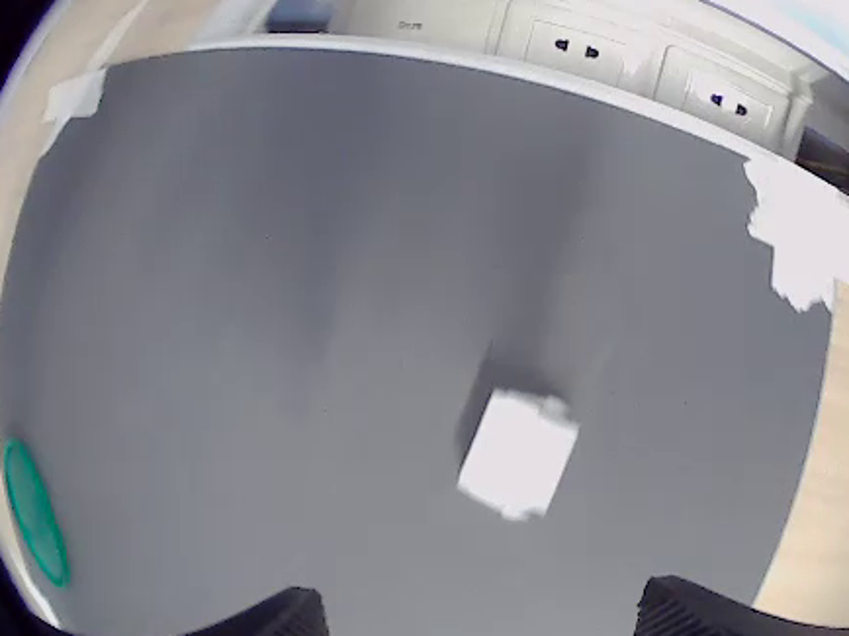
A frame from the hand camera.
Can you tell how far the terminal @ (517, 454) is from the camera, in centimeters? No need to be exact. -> 14 centimeters
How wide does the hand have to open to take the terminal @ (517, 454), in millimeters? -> 25 millimeters
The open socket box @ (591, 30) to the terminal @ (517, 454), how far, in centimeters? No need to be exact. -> 22 centimeters
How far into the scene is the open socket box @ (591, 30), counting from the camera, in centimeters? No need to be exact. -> 25 centimeters
